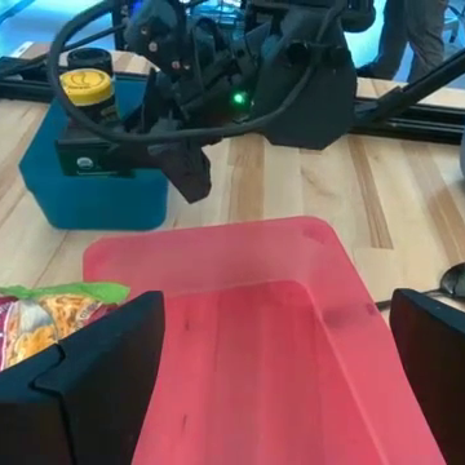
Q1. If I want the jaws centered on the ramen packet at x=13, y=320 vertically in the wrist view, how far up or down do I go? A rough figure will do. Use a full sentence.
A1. To bring the jaws onto the ramen packet at x=13, y=320 vertically in the wrist view, the gripper should travel 7 centimetres down.

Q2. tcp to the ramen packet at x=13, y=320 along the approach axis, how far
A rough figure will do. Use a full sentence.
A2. Along the tool axis, the ramen packet at x=13, y=320 sits beyond the tool tip by 11 centimetres.

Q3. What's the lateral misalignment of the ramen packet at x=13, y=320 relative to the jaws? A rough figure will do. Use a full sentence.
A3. With respect to the gripper tips, the lateral displacement of the ramen packet at x=13, y=320 is 15 centimetres to the left.

